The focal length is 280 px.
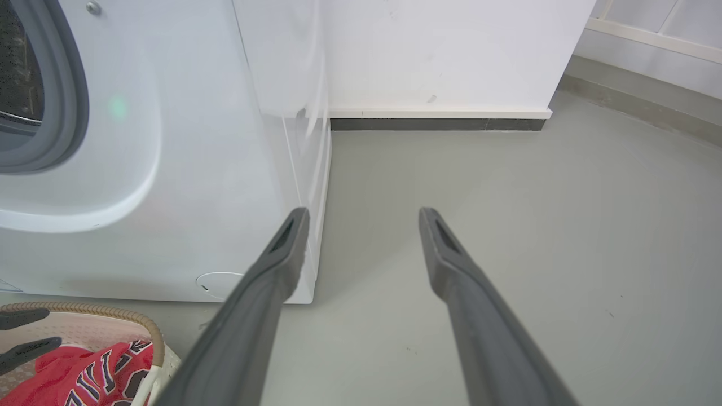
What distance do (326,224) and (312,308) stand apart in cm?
19.9

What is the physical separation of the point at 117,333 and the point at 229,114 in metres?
0.38

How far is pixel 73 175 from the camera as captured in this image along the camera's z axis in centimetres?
29.2

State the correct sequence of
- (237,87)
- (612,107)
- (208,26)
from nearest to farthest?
(208,26) < (237,87) < (612,107)

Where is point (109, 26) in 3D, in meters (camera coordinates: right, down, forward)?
(-0.177, -0.122, 0.188)

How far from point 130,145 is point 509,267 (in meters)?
0.63

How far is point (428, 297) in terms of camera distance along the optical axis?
517 mm

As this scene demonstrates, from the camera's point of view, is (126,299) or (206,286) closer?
(206,286)

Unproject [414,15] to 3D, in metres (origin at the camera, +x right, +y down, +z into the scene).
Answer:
(0.136, -0.459, 0.693)

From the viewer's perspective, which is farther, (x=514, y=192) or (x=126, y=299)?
(x=514, y=192)

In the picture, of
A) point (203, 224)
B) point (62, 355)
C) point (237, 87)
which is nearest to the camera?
point (237, 87)

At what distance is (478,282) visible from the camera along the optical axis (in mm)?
78

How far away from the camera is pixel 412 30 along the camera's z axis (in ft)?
2.35

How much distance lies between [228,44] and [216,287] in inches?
14.69

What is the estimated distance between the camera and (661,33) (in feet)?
3.29

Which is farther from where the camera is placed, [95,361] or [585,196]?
[585,196]

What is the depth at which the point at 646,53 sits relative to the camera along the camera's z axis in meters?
1.09

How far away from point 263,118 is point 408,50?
2.137 feet

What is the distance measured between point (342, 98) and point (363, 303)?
605 mm

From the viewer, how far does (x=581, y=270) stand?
547mm

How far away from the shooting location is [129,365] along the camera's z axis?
338 mm

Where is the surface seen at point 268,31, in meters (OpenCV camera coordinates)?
(-0.079, -0.144, 0.238)

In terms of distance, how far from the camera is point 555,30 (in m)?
0.72
